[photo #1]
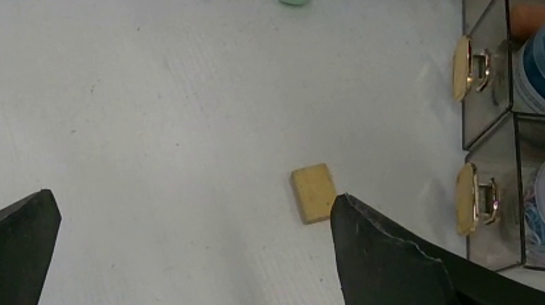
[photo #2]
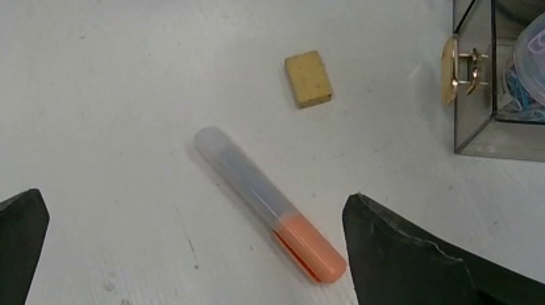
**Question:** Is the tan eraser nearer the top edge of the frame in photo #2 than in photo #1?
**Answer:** yes

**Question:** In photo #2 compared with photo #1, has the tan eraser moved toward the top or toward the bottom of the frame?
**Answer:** toward the top

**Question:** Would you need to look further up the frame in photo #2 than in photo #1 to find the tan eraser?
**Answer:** yes

